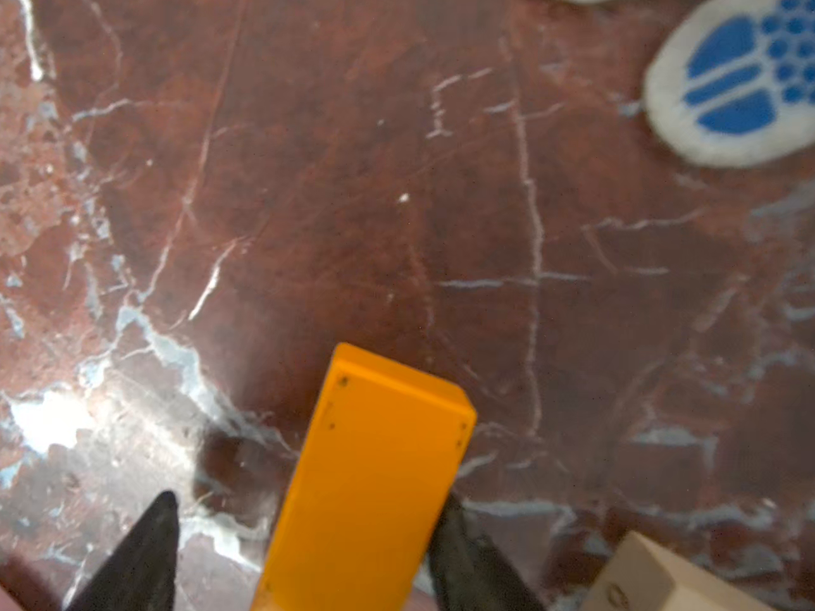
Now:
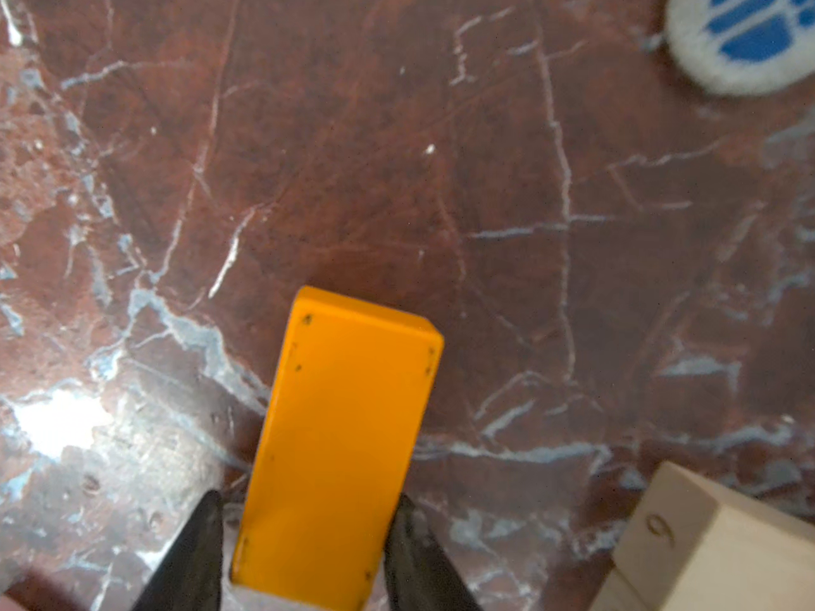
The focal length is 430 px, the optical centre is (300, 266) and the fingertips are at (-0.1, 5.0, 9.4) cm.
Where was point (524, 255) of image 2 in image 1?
[492, 307]
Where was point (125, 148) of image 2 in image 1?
[123, 177]
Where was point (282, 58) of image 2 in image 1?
[269, 104]
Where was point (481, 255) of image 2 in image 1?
[450, 303]
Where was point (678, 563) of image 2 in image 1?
out of view
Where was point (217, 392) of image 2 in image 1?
[191, 409]
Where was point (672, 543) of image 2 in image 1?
out of view
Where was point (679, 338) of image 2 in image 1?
[651, 406]
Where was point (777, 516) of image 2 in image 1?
[747, 604]
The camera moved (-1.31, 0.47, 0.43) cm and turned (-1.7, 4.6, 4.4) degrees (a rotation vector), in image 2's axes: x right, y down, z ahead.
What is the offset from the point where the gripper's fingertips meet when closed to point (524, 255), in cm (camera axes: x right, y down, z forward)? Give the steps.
Same point in image 1: (492, 307)
Lens distortion: small
With the camera's turn undone = (492, 307) rotated by (1.7, -4.6, -4.4) degrees = (454, 280)
Disparity in x = 454 - 524 = -70 px
Pixels from centre = 454 - 300 = 154 px
Depth = (focal length * move right - pixels from centre * move ahead) / disparity = (430 * (-1.31) - 154 * 0.43) / (-70) = (-563.3 - 66.22) / (-70) = -629.52 / (-70) = 9.0 cm
Right of the camera = (x - centre x) * depth / focal length = (524 - 300) * 9.0 / 430 = 4.7 cm
Down from the camera = (y - centre y) * depth / focal length = (255 - 266) * 9.0 / 430 = -0.2 cm
Offset = (right, down, depth) - fingertips = (4.7, -0.2, 9.0) - (-0.1, 5.0, 9.4) = (4.8, -5.2, -0.4) cm
Would closing now pinch that exact spot? no
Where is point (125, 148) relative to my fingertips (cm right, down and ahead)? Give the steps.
Same point in image 1: (123, 177)
Lens distortion: small
With the camera's turn undone = (123, 177) rotated by (1.7, -4.6, -4.4) degrees = (73, 176)
Disparity in x = 73 - 125 = -52 px
Pixels from centre = 73 - 300 = -227 px
Depth = (focal length * move right - pixels from centre * move ahead) / disparity = (430 * (-1.31) - (-227) * 0.43) / (-52) = (-563.3 - (-97.61)) / (-52) = -465.69 / (-52) = 9.0 cm
Right of the camera: about -3.6 cm
Down from the camera: about -2.3 cm
Offset = (right, down, depth) - fingertips = (-3.6, -2.3, 9.0) - (-0.1, 5.0, 9.4) = (-3.5, -7.3, -0.4) cm
Would closing now pinch that exact spot? no
